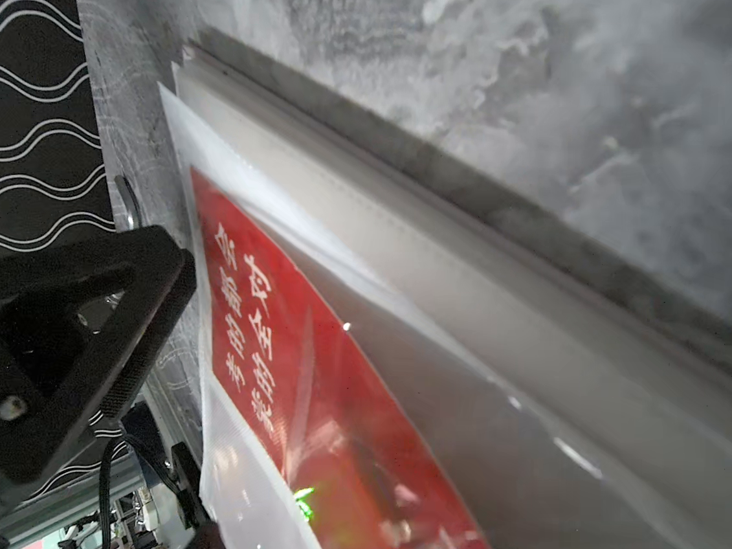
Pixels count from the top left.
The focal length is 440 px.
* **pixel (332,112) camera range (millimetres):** 105
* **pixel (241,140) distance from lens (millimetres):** 115
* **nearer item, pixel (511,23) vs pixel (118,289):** pixel (511,23)
